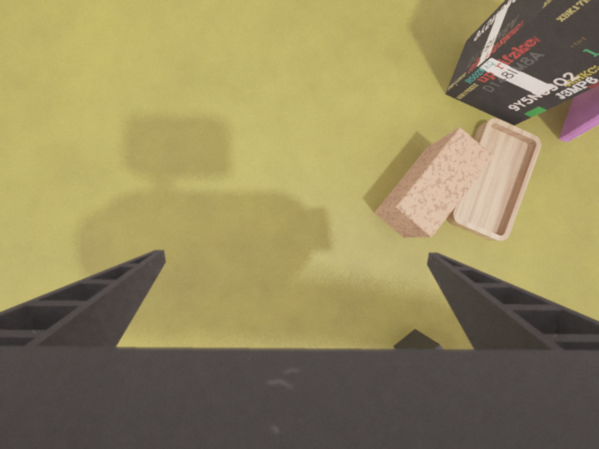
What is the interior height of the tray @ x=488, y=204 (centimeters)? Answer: 0.8
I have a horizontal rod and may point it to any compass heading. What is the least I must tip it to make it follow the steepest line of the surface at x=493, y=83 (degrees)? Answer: 90
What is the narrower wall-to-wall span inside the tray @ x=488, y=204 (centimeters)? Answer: 4.0
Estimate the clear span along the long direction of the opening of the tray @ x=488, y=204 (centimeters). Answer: 8.2
